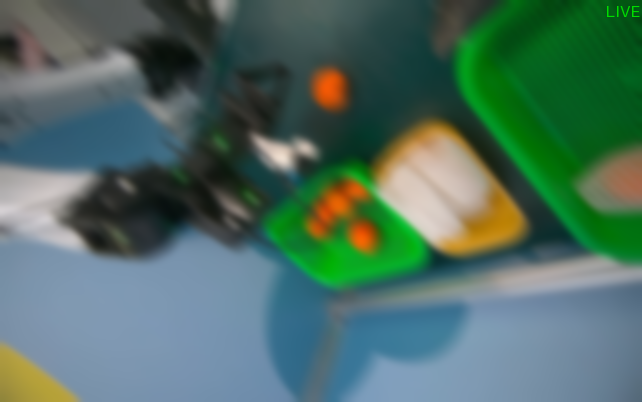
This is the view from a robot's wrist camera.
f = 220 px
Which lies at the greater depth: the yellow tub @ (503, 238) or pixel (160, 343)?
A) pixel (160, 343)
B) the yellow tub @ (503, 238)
A

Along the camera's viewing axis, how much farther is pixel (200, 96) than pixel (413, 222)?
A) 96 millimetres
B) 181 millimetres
B

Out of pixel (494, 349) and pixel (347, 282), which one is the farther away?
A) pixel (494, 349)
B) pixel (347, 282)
B

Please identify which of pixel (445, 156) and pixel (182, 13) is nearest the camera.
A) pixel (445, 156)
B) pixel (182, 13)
B

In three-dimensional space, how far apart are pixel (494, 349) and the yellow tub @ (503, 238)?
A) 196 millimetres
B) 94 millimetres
A

